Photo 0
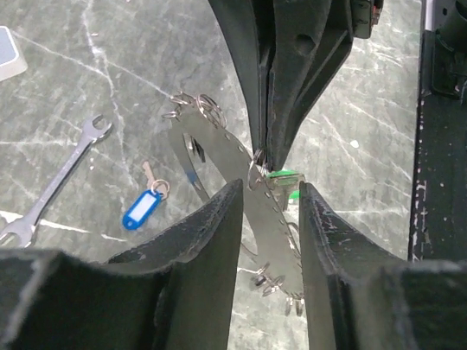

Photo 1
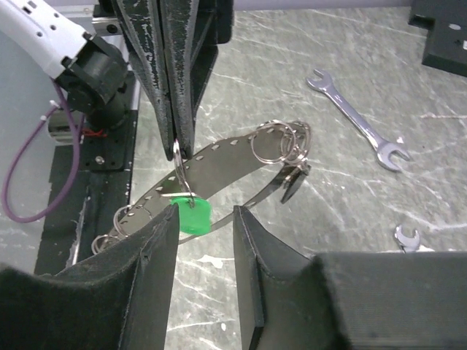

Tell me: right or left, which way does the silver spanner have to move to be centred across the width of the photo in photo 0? right
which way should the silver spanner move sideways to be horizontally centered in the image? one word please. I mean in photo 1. left
